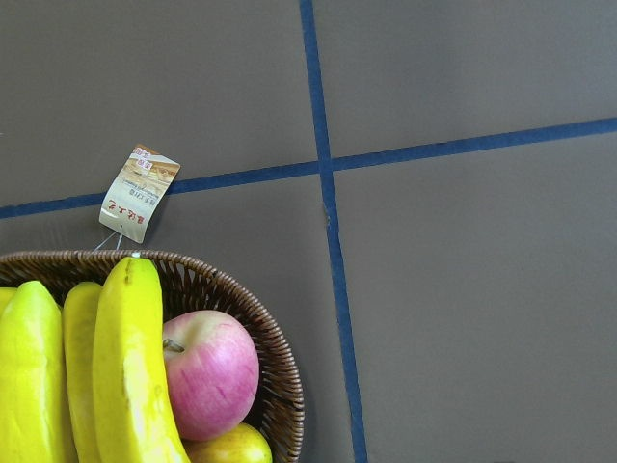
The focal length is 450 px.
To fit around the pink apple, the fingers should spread 6.0 cm.
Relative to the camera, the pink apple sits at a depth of 27.8 cm.
